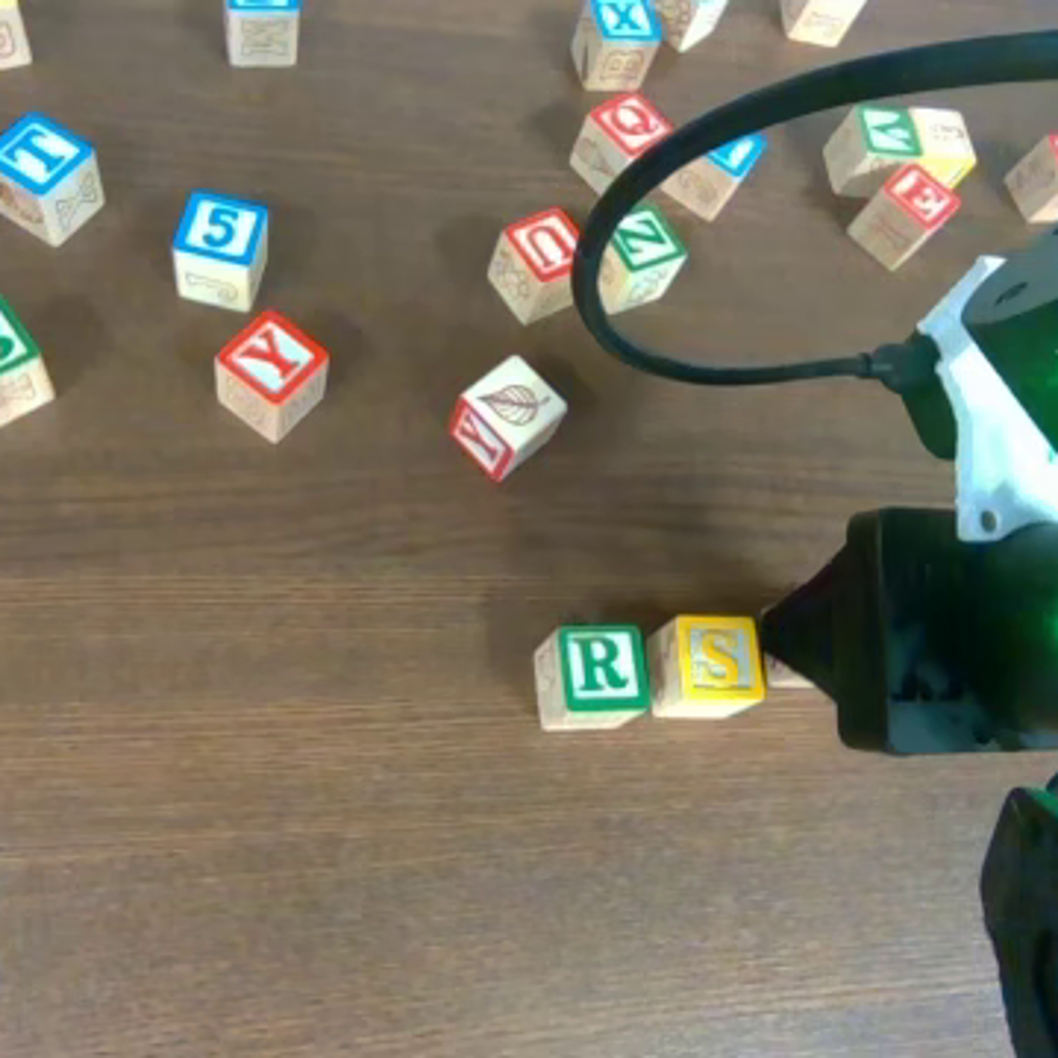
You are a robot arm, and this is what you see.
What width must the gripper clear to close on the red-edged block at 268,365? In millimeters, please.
37 millimeters
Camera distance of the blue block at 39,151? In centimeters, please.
36.1 centimeters
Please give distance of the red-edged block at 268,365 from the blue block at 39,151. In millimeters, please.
125 millimeters
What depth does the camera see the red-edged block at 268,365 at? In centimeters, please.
34.5 centimeters
